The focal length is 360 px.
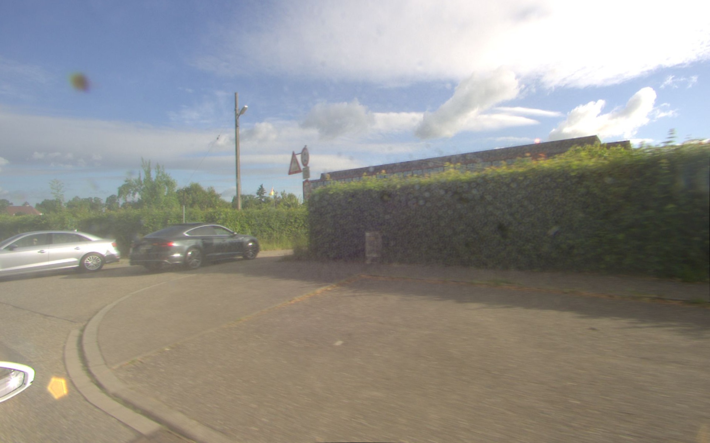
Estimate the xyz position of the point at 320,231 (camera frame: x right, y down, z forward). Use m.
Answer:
(-1.06, 0.09, 11.03)

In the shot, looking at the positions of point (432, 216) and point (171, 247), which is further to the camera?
point (171, 247)

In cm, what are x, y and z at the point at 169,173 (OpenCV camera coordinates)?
(-1375, -391, 2681)

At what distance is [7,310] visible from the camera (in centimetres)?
630

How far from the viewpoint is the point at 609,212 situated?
22.7 feet

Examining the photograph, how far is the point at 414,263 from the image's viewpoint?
9.20 metres

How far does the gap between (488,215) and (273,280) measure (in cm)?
499

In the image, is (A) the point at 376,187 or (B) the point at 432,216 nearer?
(B) the point at 432,216

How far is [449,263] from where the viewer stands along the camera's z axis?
8.73 metres

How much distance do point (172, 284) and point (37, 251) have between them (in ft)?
19.6

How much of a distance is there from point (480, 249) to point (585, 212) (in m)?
2.17

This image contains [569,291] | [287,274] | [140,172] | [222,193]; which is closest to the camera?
[569,291]

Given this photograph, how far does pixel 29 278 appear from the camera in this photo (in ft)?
34.7

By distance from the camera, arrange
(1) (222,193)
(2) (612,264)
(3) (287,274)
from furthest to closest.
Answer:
1. (1) (222,193)
2. (3) (287,274)
3. (2) (612,264)

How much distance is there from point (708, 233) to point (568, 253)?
6.85 feet

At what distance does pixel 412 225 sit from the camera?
966 cm

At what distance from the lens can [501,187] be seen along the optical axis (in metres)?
8.00

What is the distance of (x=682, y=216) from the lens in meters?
6.36

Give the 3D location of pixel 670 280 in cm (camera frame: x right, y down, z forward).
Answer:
(552, 88, 636)

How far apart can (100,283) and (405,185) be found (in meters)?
7.92

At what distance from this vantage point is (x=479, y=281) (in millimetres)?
6936

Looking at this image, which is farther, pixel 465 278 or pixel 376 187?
pixel 376 187

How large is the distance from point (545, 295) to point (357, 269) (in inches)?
163
